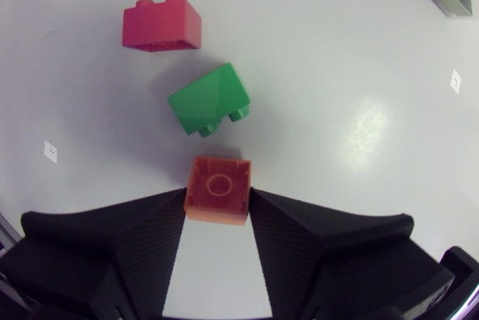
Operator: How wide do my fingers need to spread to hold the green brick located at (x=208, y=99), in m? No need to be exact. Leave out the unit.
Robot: 0.02
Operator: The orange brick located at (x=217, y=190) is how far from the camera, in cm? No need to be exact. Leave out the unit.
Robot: 13
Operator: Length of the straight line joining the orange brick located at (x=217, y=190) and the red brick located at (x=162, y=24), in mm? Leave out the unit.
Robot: 99
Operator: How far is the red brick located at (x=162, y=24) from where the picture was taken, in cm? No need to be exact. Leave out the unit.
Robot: 8
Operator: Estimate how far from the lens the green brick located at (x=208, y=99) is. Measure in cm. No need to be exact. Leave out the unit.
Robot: 9
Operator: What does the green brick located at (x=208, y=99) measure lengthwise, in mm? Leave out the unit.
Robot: 31
